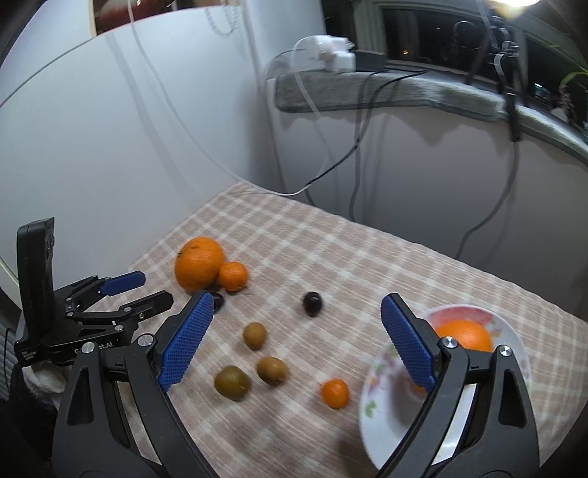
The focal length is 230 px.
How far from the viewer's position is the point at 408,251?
268 mm

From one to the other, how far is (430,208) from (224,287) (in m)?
0.380

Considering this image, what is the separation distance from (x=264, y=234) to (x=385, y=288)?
0.608ft

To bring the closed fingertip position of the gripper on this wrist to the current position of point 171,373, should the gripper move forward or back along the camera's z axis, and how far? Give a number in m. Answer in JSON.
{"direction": "back", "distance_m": 0.068}

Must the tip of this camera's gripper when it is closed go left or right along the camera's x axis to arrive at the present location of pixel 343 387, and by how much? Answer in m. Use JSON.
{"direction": "right", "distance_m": 0.039}

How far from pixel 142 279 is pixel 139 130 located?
0.239 m

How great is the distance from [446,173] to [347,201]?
0.239 metres

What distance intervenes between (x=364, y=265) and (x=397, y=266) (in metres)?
0.043

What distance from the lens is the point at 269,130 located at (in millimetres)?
505

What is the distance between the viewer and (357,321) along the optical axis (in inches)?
8.44

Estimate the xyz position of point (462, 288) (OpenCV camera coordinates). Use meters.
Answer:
(0.200, 0.067, 0.210)

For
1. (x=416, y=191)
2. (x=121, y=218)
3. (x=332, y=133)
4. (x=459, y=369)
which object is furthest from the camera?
(x=332, y=133)

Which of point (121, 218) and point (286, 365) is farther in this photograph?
point (121, 218)

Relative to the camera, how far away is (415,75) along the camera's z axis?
25.7 centimetres

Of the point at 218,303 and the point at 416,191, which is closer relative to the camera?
the point at 218,303

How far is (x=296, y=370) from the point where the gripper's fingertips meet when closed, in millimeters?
111

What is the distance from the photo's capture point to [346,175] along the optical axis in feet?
1.518

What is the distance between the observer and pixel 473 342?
0.111m

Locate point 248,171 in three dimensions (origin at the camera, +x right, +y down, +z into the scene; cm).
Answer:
(-10.9, -14.0, 50.6)

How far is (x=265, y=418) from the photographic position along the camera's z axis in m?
0.151

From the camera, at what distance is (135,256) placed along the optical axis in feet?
1.103

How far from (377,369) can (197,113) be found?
457 mm

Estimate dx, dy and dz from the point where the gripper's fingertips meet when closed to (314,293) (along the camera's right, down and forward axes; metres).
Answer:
(0.018, 0.026, 0.097)

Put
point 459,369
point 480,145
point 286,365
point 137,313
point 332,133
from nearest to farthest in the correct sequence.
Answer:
point 459,369, point 137,313, point 286,365, point 480,145, point 332,133

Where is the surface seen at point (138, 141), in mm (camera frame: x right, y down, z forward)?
(-256, -148, 280)

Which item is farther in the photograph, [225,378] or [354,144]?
[354,144]

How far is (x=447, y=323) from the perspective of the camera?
0.142 m
